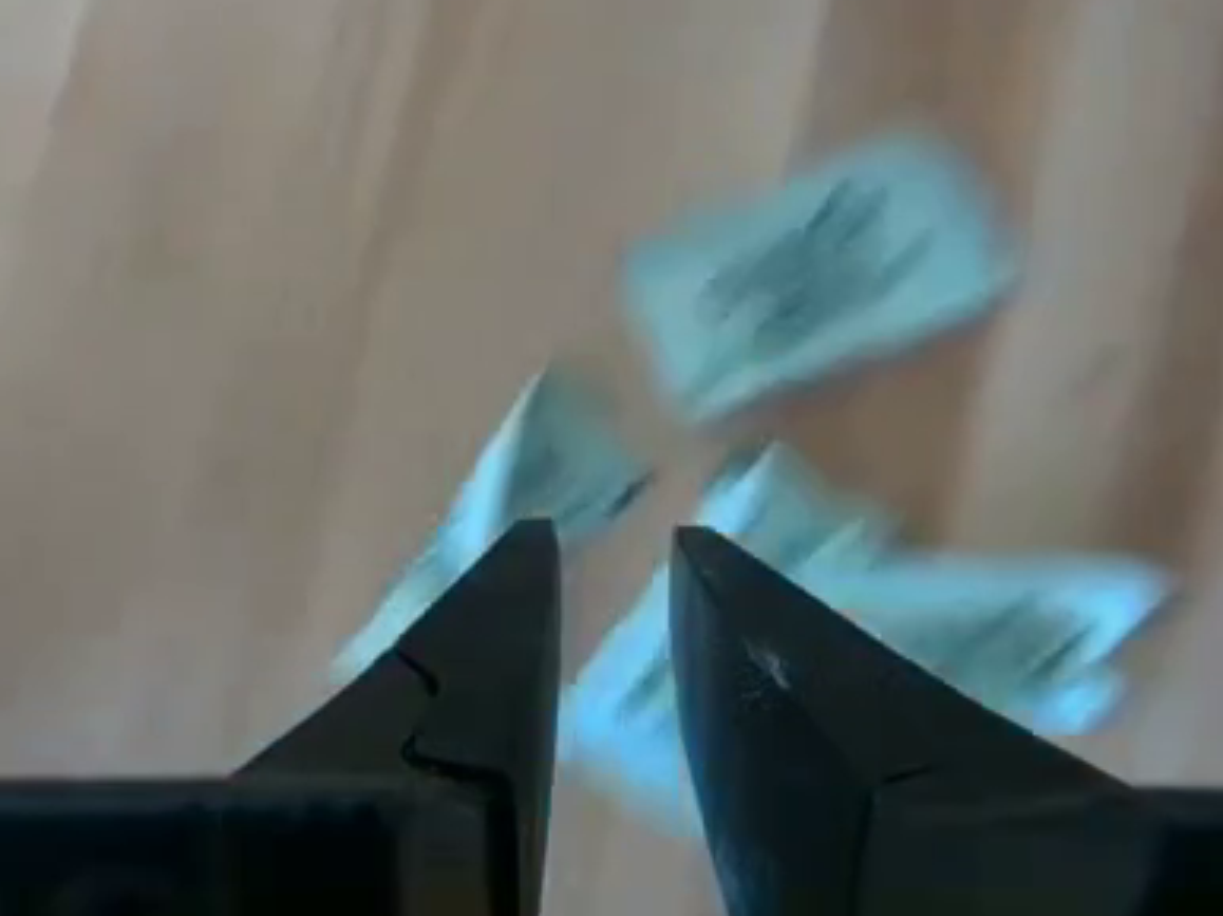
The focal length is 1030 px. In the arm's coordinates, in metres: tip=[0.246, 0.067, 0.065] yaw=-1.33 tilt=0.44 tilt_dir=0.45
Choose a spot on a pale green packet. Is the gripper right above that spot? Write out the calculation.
Pale green packet: at (812, 280)
Where the gripper would land: (633, 540)
Gap right in the image: about 0.033 m
Gap up in the image: about 0.046 m
Image right, in the arm's axes = (cos(yaw), sin(yaw)) = (cos(-1.33), sin(-1.33)) = (0.238, -0.971)
Image up, in the arm's axes = (-sin(yaw), cos(yaw)) = (0.971, 0.238)
Move = gap right * image right + gap up * image up = 0.033 * (0.238, -0.971) + 0.046 * (0.971, 0.238) = (0.053, -0.021) m
Goal = tip + move = (0.246, 0.067) + (0.053, -0.021) = (0.299, 0.046) m
Length of the move = sqrt(0.053^2 + (-0.021)^2) = 0.057 m
Lined up (within 0.02 m)? 0.057 >= 0.02, so no
